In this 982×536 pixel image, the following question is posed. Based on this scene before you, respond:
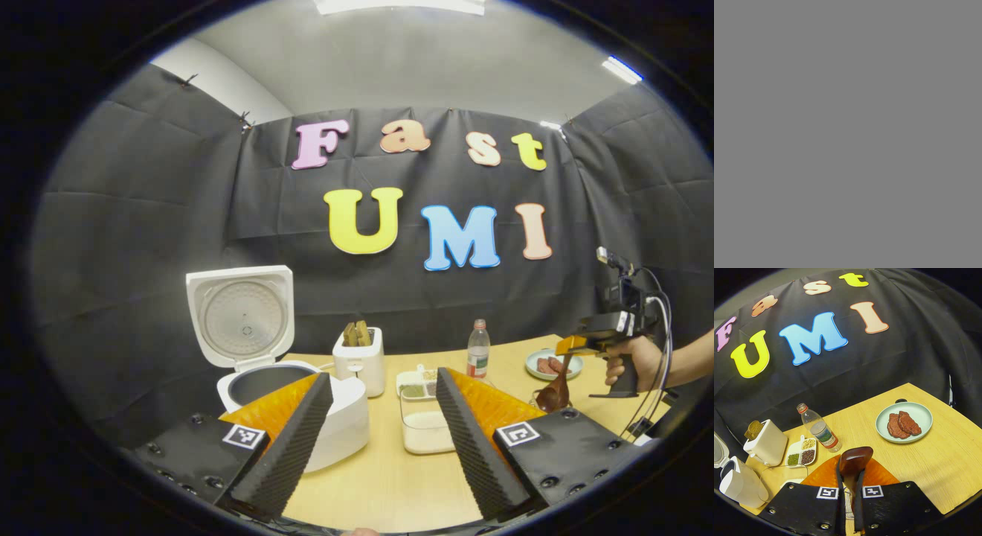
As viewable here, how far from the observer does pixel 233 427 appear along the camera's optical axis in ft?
0.220

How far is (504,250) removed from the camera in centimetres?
90.1

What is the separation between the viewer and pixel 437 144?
3.112 ft

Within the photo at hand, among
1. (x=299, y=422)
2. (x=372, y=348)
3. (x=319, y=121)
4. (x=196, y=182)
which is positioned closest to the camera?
(x=299, y=422)

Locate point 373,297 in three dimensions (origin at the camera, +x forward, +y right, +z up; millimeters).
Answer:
(1004, 71, -143)

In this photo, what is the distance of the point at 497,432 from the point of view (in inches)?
2.27

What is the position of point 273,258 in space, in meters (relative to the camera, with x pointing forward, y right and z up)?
(1.036, -0.383, 0.048)

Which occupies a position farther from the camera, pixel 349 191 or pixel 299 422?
pixel 349 191

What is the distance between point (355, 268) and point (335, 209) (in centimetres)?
30.4

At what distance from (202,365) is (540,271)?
1.614m

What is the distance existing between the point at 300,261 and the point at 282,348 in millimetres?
521

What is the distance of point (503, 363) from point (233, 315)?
0.852 meters

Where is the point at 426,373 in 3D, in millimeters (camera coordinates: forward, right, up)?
(683, 221, -397)

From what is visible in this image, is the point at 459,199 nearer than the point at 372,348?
No

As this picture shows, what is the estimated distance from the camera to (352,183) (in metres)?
1.013

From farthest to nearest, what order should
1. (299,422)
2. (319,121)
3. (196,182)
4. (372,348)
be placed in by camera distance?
(319,121) → (196,182) → (372,348) → (299,422)

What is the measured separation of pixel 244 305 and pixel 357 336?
0.349 metres

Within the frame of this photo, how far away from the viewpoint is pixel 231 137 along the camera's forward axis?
998 mm

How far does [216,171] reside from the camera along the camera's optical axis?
37.38 inches

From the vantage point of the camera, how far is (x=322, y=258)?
3.351ft

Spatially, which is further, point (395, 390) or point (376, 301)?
point (376, 301)

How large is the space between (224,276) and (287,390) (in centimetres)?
39.6

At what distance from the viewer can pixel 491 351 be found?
771mm
